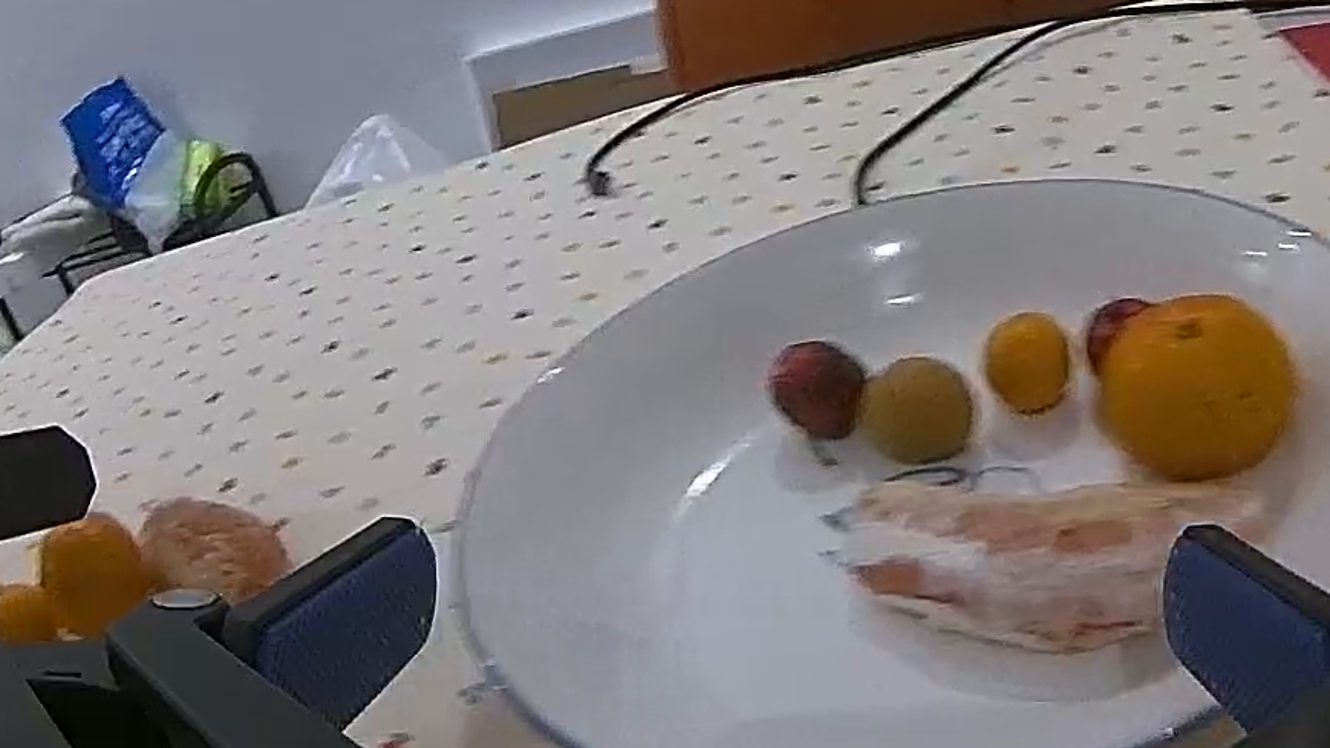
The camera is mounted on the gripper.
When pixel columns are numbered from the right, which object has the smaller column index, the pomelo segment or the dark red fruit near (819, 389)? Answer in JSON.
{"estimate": "the pomelo segment"}

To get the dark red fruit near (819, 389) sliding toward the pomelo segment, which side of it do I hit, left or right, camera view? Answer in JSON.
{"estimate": "left"}

